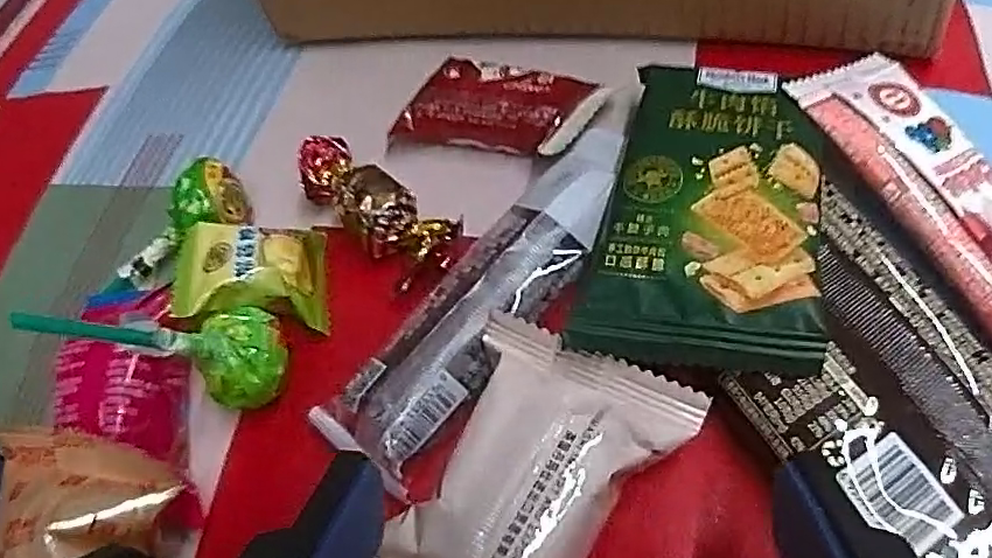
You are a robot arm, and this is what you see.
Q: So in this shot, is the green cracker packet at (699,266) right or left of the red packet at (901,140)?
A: left
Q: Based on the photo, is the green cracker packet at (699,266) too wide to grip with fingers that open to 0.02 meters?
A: yes
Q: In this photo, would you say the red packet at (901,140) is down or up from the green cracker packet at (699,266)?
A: up
